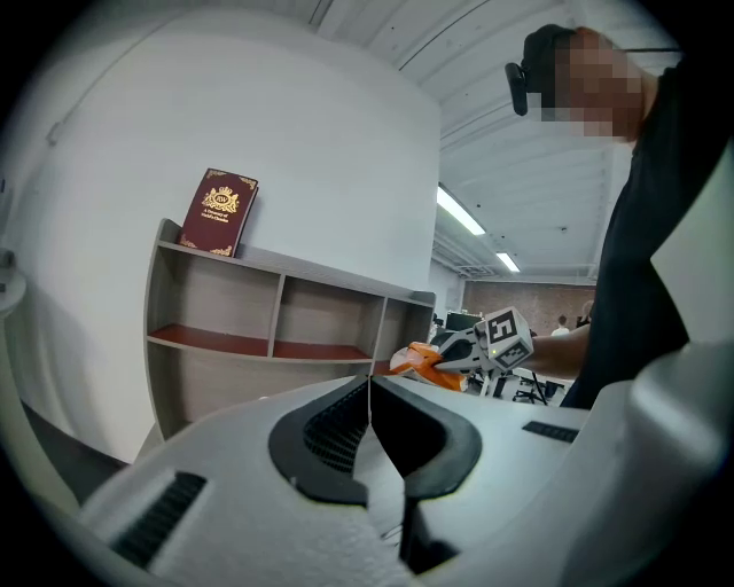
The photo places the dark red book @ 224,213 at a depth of 34.6 cm.
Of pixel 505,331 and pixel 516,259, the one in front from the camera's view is pixel 505,331.
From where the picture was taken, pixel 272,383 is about 49.6 cm away.
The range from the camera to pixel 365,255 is 64.9 cm.
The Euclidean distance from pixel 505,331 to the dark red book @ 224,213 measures 65.8 cm.
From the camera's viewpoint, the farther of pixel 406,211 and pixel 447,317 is pixel 447,317.
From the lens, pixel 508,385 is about 250.2 cm away.
